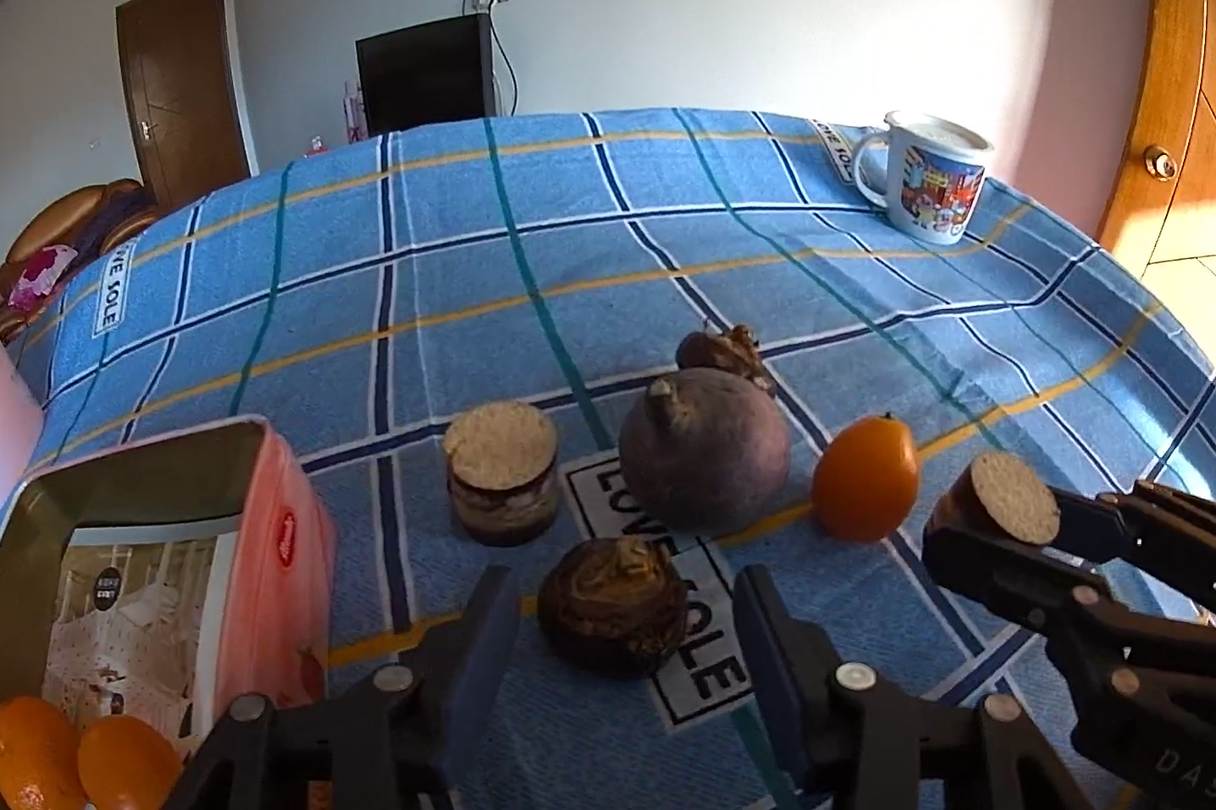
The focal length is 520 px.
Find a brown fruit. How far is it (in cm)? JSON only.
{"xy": [614, 605], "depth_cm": 11.6}
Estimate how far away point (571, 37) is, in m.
1.111
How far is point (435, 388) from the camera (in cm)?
19.6
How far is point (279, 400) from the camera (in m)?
0.190
